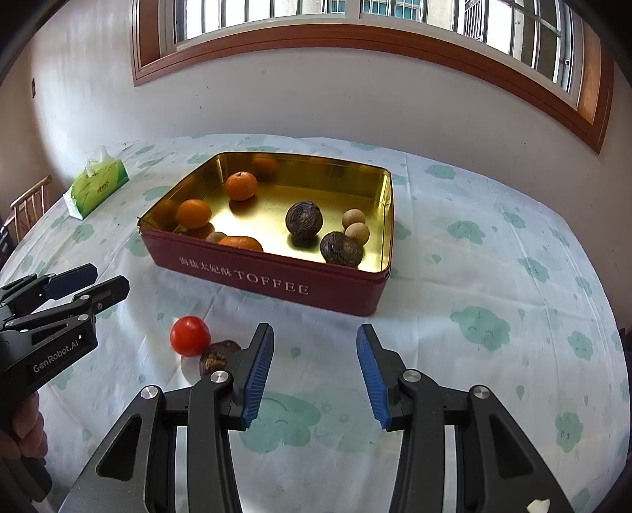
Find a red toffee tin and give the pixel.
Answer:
(276, 282)

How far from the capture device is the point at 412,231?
0.264m

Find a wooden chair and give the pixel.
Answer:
(28,205)

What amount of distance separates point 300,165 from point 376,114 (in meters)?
0.349

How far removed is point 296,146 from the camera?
0.426 metres

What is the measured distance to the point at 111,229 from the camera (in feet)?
0.864

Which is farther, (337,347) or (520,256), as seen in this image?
(520,256)

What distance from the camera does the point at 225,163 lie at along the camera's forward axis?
30.7cm

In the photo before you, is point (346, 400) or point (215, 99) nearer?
point (346, 400)

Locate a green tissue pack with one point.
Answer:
(96, 186)

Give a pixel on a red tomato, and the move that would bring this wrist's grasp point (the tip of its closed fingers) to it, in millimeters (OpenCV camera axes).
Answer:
(190, 336), offset (-86, 11, 18)

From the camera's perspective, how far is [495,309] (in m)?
0.191

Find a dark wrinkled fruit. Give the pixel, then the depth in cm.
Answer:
(214,356), 14.2 cm

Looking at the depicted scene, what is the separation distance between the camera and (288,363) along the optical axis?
0.534ft

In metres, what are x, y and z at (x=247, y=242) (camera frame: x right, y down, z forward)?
(-0.055, -0.021, 0.192)

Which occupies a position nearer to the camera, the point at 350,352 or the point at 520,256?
the point at 350,352

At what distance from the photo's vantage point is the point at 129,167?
0.426 metres

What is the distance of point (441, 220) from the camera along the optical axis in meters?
0.283

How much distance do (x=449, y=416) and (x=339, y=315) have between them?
0.437 feet

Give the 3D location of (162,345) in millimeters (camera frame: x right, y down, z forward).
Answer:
(-123, 62, 163)

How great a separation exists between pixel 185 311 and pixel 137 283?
0.252ft

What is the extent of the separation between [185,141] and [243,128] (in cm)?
18.9
